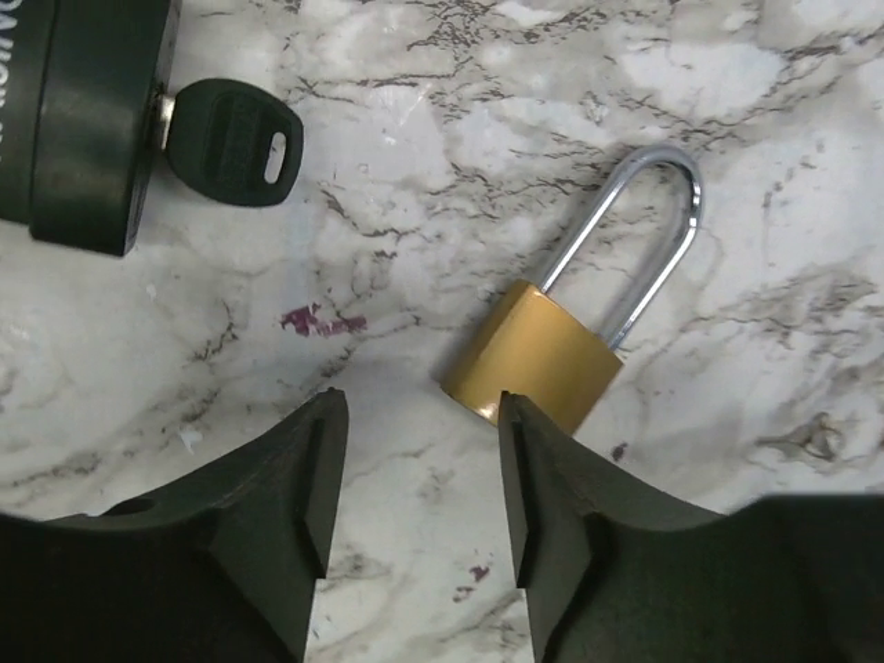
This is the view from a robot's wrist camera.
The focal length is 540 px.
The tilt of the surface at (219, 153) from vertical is 87°.
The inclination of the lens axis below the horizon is 59°.
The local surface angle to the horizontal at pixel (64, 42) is 10°.
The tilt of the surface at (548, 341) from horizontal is 6°.
